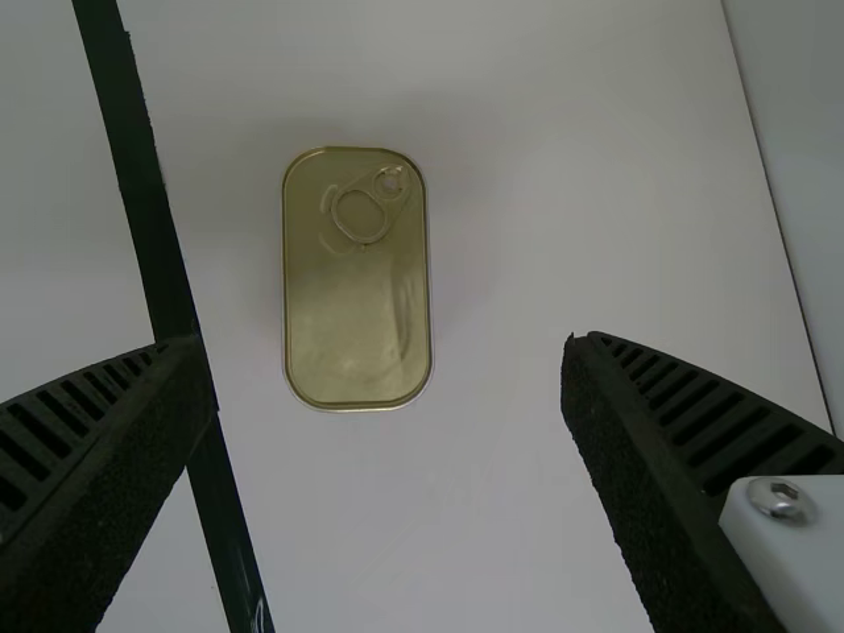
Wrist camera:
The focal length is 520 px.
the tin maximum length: 10.0 centimetres
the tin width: 5.5 centimetres
